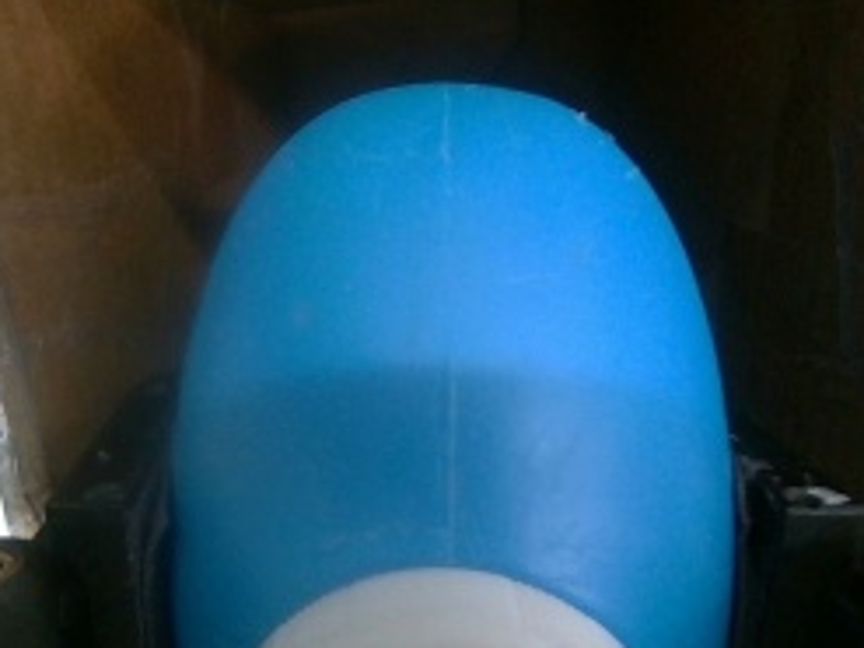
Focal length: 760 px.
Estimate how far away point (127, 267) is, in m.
0.104
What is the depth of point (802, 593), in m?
0.073
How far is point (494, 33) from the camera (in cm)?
21.1
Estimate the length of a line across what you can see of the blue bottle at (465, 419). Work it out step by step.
True size: about 5.5 cm
Opposite edges: (180, 413), (722, 425)
Apparent size = sqrt((722 - 180)^2 + (425 - 413)^2) = 542 px
